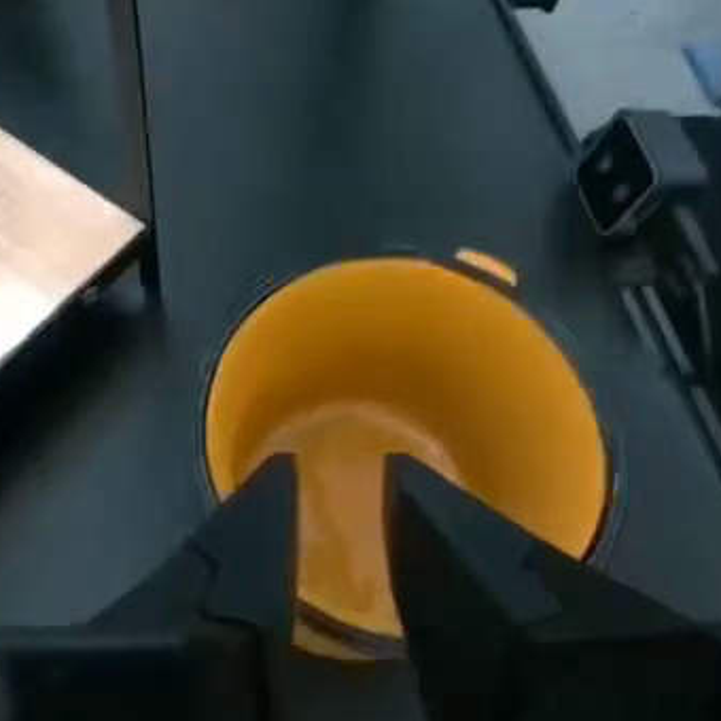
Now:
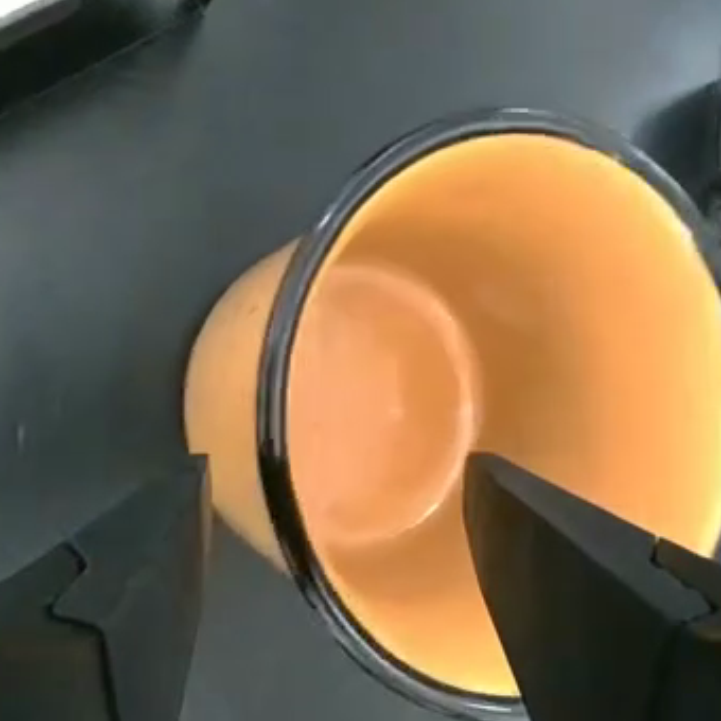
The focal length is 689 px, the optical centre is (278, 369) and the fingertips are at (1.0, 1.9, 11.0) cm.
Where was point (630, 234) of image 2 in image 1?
[452, 305]
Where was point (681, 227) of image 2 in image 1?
[480, 286]
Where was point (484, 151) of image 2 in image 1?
[294, 295]
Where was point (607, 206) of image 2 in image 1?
[419, 293]
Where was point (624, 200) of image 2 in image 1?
[425, 284]
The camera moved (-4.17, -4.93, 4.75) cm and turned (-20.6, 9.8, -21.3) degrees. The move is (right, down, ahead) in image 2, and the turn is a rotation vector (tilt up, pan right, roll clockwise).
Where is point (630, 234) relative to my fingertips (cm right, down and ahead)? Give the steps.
Match in image 1: (452, 305)
Lens distortion: small
With the camera's turn undone = (452, 305) rotated by (20.6, -9.8, 21.3) degrees = (401, 100)
Parallax in x = 401 - 630 = -229 px
Pixels from centre = 401 - 278 = 123 px
Depth = (focal length * move right - pixels from centre * move ahead) / parallax = (689 * (-4.17) - 123 * 4.75) / (-229) = (-2873.13 - 584.25) / (-229) = -3457.38 / (-229) = 15.1 cm
Right of the camera = (x - centre x) * depth / focal length = (630 - 278) * 15.1 / 689 = 7.7 cm
Down from the camera = (y - centre y) * depth / focal length = (234 - 369) * 15.1 / 689 = -3.0 cm
From the fingertips = (right, down, depth) - fingertips = (7.7, -3.0, 15.1) - (1.0, 1.9, 11.0) = (6.7, -4.9, 4.1) cm
Between the fingers? no
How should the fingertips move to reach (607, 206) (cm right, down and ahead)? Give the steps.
Match in image 1: (419, 293)
Lens distortion: small
With the camera's turn undone = (419, 293) rotated by (20.6, -9.8, 21.3) degrees = (376, 72)
Parallax in x = 376 - 607 = -231 px
Pixels from centre = 376 - 278 = 98 px
Depth = (focal length * move right - pixels from centre * move ahead) / parallax = (689 * (-4.17) - 98 * 4.75) / (-231) = (-2873.13 - 465.5) / (-231) = -3338.63 / (-231) = 14.5 cm
Right of the camera = (x - centre x) * depth / focal length = (607 - 278) * 14.5 / 689 = 6.9 cm
Down from the camera = (y - centre y) * depth / focal length = (206 - 369) * 14.5 / 689 = -3.4 cm
From the fingertips = (right, down, depth) - fingertips = (6.9, -3.4, 14.5) - (1.0, 1.9, 11.0) = (5.9, -5.3, 3.5) cm
Between the fingers? no
